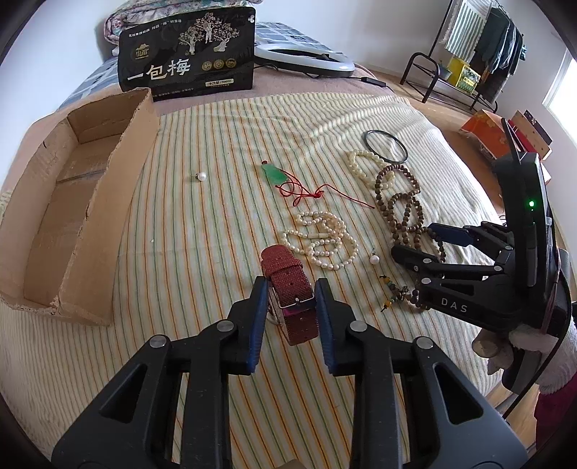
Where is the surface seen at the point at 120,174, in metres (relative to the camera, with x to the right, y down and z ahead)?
(-0.145, -0.046, 0.147)

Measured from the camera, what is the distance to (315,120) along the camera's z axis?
281 mm

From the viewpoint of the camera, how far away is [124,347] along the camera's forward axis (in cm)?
11.6

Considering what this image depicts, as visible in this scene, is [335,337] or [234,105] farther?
[234,105]

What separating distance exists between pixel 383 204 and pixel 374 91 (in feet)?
1.12

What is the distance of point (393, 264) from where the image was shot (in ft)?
0.62

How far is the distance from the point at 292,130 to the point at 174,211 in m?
0.17

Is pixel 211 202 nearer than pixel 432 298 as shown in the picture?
No

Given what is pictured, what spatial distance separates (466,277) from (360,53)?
2.01 metres

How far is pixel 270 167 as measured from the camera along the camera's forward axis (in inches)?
8.65

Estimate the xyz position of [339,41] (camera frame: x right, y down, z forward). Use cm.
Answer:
(39.1, -145.8, 125.8)

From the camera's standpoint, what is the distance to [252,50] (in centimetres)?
26.8

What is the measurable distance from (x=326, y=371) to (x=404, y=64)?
238.4cm

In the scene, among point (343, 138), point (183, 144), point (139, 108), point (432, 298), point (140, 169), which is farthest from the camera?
point (343, 138)

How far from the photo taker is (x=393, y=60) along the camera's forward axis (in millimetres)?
1449

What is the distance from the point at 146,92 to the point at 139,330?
0.25 metres

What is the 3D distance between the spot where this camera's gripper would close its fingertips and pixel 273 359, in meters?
0.06

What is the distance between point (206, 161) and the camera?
21.7cm

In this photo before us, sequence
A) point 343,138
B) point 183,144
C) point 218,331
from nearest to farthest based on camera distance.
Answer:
point 218,331, point 183,144, point 343,138

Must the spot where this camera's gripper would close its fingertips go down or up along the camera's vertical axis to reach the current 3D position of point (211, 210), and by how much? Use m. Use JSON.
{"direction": "up", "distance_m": 0.050}

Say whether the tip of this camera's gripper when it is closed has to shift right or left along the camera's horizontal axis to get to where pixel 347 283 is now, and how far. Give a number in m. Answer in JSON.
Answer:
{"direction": "right", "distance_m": 0.047}

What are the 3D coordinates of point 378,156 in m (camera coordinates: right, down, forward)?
(0.116, -0.093, 0.263)

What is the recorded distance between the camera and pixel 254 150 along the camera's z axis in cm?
23.4

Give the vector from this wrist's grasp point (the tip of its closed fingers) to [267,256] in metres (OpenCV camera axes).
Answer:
(-0.014, -0.017, 0.005)

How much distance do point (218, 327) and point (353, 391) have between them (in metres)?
0.12

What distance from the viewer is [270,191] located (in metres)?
0.21
